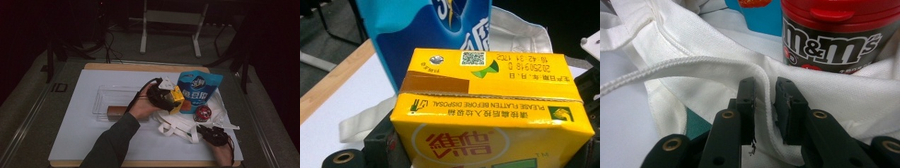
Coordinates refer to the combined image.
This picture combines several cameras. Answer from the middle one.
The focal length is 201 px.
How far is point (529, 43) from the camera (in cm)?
31.1
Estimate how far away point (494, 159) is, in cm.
8.1
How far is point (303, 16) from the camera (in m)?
1.830
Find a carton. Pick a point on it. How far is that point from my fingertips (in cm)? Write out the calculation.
Where the fingertips would meet: pixel (478, 123), depth: about 11.4 cm
Carton: pixel (491, 138), depth: about 7.2 cm
Ahead = object depth - fingertip depth = 7.2 - 11.4 = -4.2 cm
Right of the fingertips: about 0.1 cm
Down from the fingertips: about 0.2 cm
Distance = sqrt(ahead^2 + right^2 + down^2) = sqrt((-4.2)^2 + 0.1^2 + 0.2^2) = 4.2 cm
